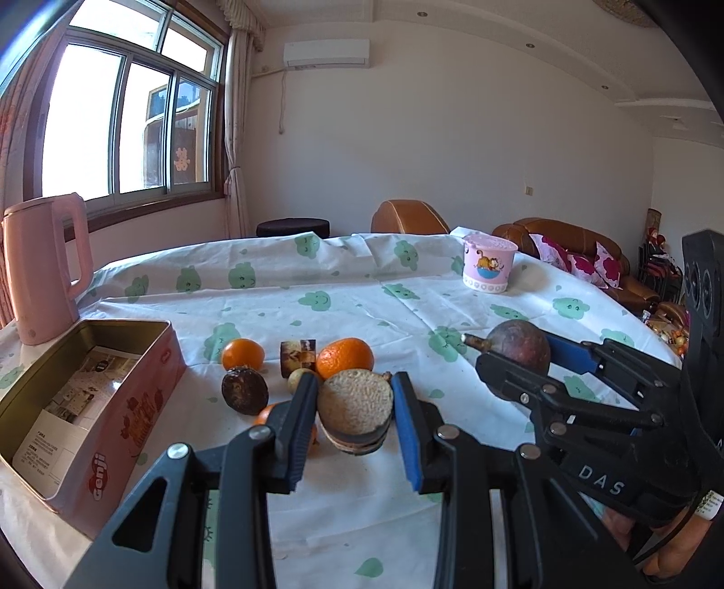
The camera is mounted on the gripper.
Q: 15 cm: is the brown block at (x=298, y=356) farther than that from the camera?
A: Yes.
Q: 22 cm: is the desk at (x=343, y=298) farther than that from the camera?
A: Yes.
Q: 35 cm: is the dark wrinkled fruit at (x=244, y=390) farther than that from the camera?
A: No.
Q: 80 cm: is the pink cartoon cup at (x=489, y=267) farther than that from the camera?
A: No.
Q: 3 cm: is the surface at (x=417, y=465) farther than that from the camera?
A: Yes.
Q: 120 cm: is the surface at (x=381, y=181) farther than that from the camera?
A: Yes.
